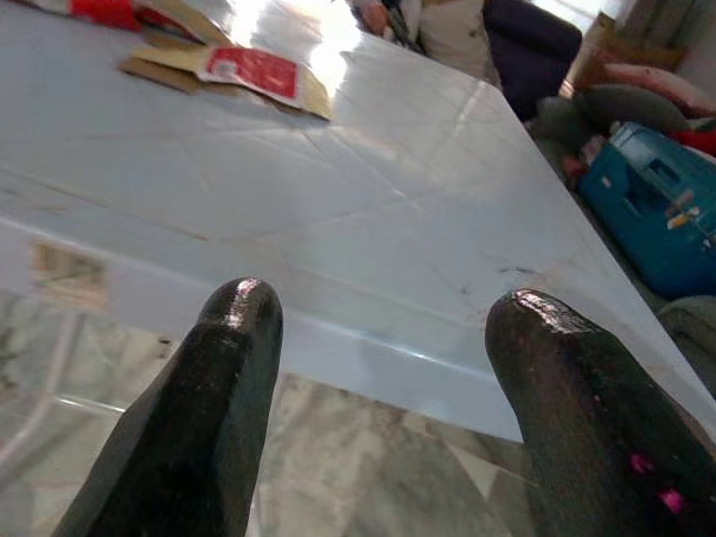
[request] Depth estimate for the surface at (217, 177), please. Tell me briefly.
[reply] Close to 28.8 cm.
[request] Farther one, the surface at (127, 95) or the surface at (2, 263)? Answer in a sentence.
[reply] The more distant is the surface at (127, 95).
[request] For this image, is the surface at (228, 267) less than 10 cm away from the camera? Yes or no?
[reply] no
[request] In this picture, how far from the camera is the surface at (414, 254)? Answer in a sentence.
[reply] It's 30.1 cm away.
